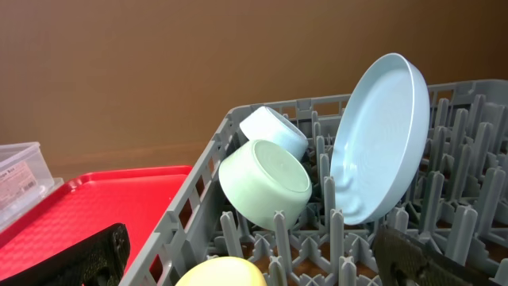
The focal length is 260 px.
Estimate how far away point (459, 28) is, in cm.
50.8
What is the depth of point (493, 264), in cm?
25.0
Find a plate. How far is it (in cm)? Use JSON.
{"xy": [383, 127], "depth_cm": 29.7}
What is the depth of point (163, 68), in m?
0.588
